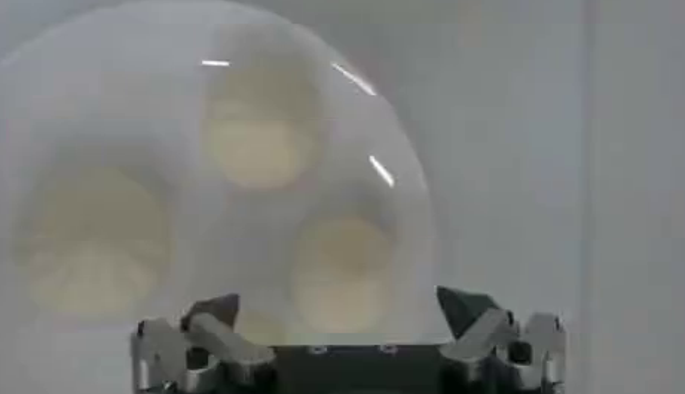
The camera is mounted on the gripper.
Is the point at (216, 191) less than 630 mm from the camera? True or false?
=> true
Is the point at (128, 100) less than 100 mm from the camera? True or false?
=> false
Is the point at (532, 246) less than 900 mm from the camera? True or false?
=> true
